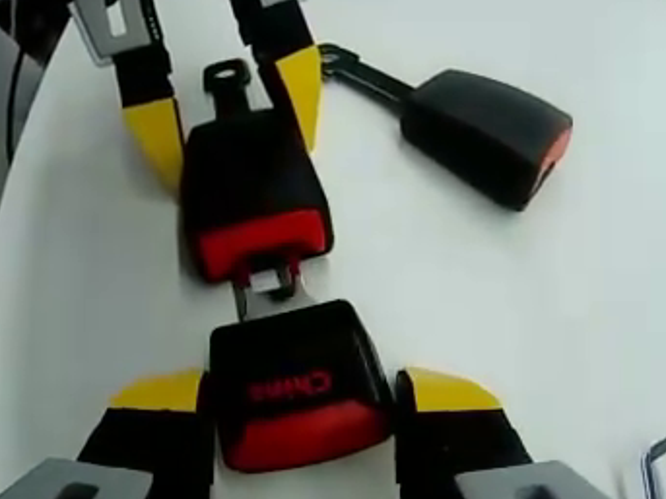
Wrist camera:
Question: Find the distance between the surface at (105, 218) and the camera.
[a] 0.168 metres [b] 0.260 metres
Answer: [a]

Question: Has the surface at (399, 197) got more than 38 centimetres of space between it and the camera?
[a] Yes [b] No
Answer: [b]

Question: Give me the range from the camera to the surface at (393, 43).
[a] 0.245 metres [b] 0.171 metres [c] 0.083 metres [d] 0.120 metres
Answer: [a]

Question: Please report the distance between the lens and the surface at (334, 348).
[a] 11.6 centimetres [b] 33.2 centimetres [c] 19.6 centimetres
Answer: [a]

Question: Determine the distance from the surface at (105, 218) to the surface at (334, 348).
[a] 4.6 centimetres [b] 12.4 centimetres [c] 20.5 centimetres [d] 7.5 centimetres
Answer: [b]

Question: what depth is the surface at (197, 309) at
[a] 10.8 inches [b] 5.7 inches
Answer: [b]

